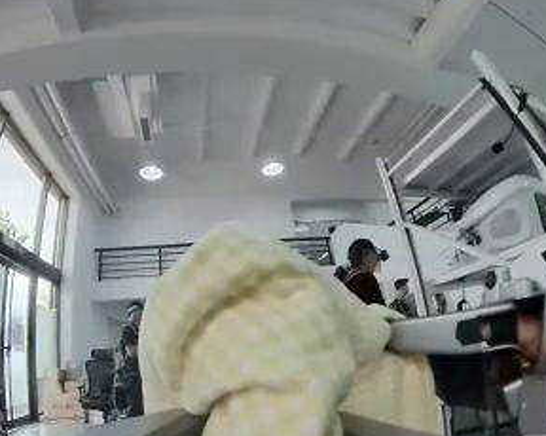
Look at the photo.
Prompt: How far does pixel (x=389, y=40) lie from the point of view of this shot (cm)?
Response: 162.4 cm

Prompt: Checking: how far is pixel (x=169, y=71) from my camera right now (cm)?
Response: 136.2 cm

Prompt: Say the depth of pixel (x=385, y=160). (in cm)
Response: 126.1 cm

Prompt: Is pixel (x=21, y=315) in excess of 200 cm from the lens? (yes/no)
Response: Yes

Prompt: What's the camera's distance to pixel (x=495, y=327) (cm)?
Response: 17.8 cm

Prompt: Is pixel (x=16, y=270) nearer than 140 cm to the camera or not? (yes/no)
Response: No

